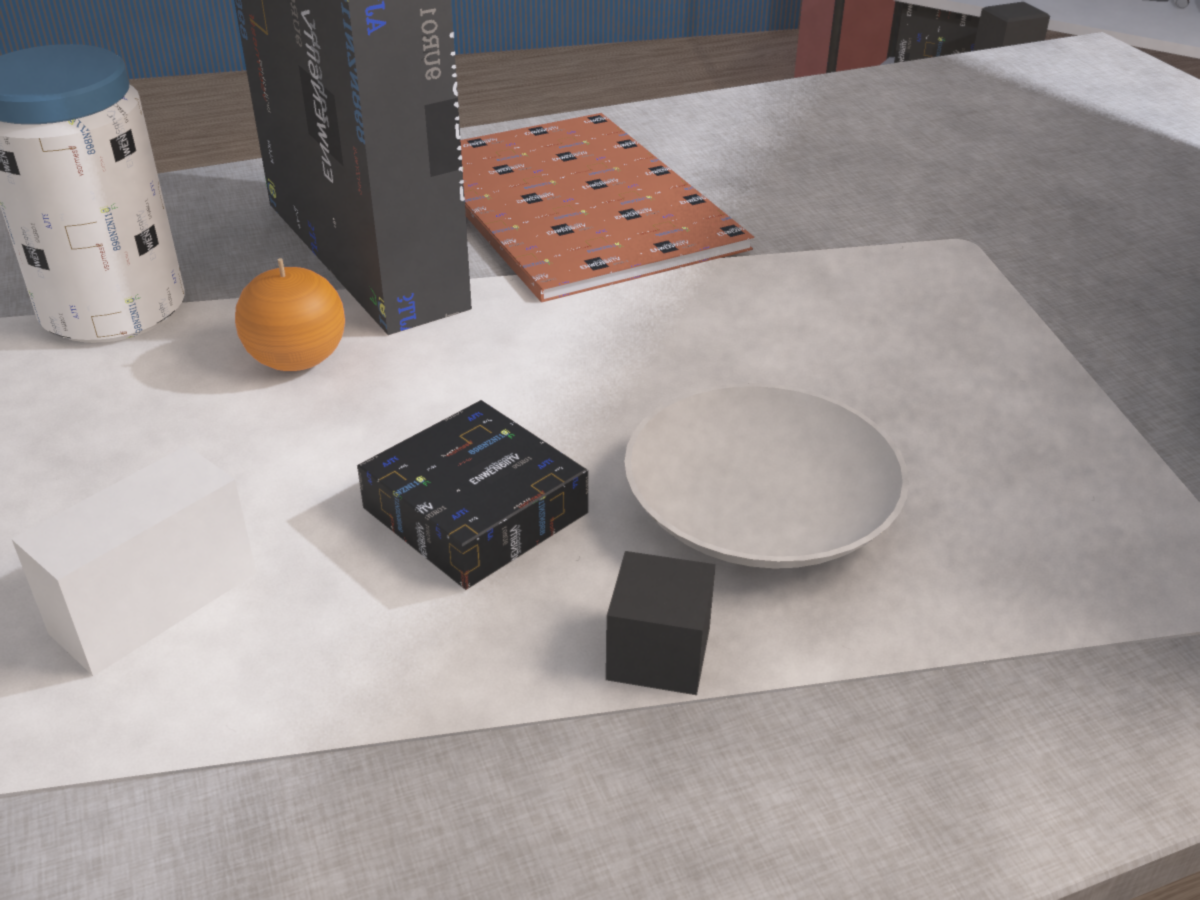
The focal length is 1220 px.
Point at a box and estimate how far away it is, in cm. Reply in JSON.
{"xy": [473, 492], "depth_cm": 56.7}
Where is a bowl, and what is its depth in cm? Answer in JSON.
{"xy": [766, 474], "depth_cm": 61.8}
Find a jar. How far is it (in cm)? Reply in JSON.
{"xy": [84, 195], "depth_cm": 65.5}
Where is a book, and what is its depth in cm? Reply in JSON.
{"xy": [587, 207], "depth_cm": 83.3}
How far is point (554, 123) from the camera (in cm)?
94.3
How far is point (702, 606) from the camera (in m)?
0.496
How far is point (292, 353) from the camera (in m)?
0.666
